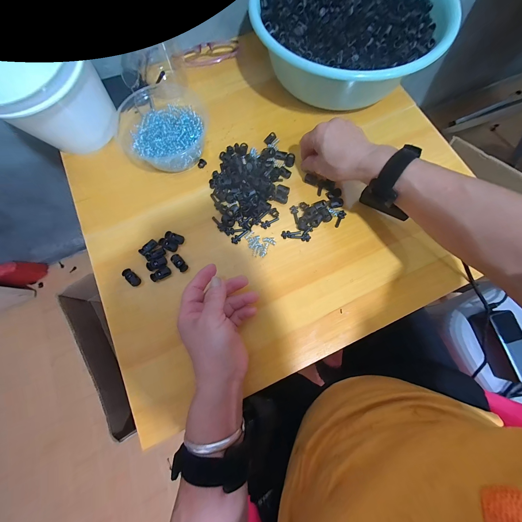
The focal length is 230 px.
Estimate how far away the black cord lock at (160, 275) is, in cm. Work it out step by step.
Edges: (151, 279), (170, 268)
Actual size ≈ 3.1 cm
Size in pixels = sqrt((170 - 151)^2 + (279 - 268)^2) = 22 px
Depth = focal length * actual size / size in pixels = 230 * 3.1 / 22 = 32.4 cm
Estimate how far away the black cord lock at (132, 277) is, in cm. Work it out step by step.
Edges: (123, 270), (139, 285)
Actual size ≈ 3.1 cm
Size in pixels = sqrt((139 - 123)^2 + (285 - 270)^2) = 22 px
Depth = focal length * actual size / size in pixels = 230 * 3.1 / 22 = 32.4 cm
